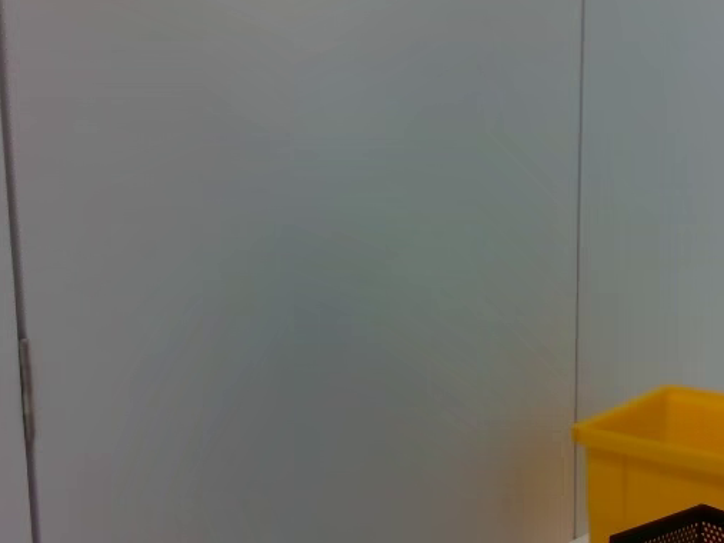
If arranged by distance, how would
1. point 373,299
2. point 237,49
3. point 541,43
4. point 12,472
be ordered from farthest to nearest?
1. point 541,43
2. point 373,299
3. point 237,49
4. point 12,472

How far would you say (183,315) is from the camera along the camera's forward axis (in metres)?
0.430

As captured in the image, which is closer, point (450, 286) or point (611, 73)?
point (450, 286)

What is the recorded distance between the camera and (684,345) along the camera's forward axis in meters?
0.759

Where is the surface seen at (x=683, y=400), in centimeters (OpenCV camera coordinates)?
(23.3, 9.4, 63.0)

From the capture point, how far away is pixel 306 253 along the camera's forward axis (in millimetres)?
476

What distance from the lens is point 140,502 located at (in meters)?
0.424

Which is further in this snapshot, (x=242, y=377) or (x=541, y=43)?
(x=541, y=43)

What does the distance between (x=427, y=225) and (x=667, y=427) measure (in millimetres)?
254

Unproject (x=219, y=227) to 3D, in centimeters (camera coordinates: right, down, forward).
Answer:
(-7.2, -2.2, 43.9)

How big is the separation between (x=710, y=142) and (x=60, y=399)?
23.30 inches

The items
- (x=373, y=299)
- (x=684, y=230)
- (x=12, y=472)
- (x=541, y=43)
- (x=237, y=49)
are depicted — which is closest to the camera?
(x=12, y=472)

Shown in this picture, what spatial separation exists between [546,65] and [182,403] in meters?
0.340

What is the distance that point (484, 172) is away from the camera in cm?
56.6

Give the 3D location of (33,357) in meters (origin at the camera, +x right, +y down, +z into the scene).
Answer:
(-0.143, 0.038, 0.384)

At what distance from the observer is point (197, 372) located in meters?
0.438

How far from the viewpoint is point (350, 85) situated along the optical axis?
486 millimetres

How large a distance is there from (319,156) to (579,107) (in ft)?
0.787

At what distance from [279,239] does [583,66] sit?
11.38 inches

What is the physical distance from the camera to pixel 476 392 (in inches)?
22.80

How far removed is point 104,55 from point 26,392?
0.500 feet

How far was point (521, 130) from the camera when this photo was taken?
23.13 inches

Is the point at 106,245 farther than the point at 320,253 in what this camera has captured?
No
